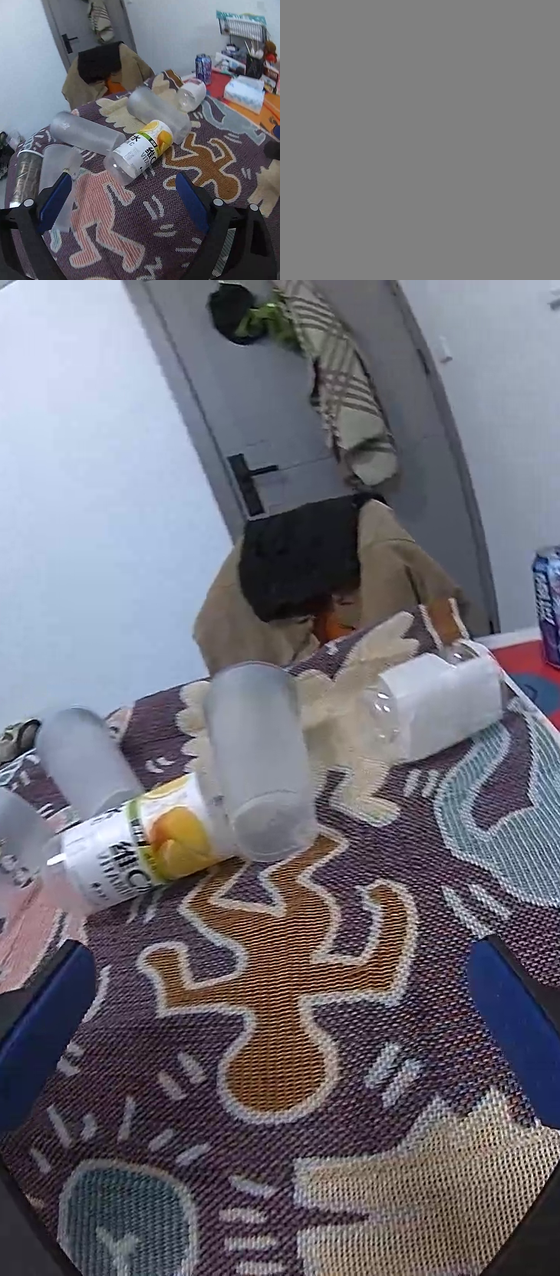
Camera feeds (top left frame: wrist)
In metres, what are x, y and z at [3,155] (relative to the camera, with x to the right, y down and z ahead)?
(-1.600, 0.210, 1.101)

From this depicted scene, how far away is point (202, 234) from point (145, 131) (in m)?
0.201

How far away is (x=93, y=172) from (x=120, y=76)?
0.696 m

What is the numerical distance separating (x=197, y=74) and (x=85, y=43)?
133.1 centimetres

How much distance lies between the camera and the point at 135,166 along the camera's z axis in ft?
0.734

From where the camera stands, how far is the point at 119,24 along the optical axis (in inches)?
49.14

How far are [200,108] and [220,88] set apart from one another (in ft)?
0.593

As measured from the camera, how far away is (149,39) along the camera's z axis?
124.6 centimetres

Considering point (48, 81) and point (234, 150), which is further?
point (48, 81)

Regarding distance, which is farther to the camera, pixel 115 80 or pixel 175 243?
pixel 115 80

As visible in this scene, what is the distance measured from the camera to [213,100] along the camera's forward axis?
38.9 cm

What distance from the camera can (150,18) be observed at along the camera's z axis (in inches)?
39.96

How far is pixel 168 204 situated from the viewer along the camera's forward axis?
21.5 centimetres

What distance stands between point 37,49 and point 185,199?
1.649 metres

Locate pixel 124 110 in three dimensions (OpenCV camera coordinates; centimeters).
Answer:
(-4.7, -8.8, 42.1)

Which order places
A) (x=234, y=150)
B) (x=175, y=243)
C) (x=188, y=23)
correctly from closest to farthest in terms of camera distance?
(x=175, y=243) < (x=234, y=150) < (x=188, y=23)

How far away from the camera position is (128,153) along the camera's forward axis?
22.6 centimetres

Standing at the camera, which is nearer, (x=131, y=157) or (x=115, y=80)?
(x=131, y=157)

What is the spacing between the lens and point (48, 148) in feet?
0.765

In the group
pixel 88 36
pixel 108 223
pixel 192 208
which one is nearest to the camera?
pixel 192 208

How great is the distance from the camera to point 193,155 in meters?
0.273

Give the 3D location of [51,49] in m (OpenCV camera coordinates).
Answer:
(-0.874, -0.936, 1.033)

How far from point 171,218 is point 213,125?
0.785 feet
